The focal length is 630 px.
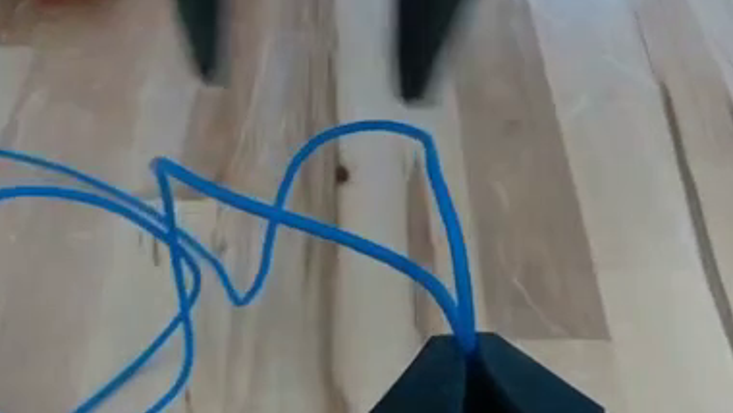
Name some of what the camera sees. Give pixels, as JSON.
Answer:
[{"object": "thin blue cord", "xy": [184, 271]}]

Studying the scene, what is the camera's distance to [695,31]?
1.034 ft

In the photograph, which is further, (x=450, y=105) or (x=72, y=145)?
(x=450, y=105)

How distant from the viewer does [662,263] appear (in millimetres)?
233

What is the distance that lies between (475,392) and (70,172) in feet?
0.67

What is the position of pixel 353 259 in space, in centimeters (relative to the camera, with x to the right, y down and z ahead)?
(-0.4, 2.0, 22.6)

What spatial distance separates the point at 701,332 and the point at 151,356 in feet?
0.63

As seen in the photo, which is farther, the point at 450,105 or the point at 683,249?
the point at 450,105

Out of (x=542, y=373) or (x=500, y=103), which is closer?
(x=542, y=373)

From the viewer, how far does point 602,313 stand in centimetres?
21.9

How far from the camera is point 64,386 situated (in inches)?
7.58

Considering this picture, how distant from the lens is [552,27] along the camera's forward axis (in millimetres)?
308

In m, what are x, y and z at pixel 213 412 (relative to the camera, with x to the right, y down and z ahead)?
(-0.048, 0.064, 0.191)

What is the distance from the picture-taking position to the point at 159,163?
0.802 feet

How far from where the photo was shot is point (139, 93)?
265mm

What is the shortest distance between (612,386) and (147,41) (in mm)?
236

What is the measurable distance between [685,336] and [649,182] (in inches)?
2.74

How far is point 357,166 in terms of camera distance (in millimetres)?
250
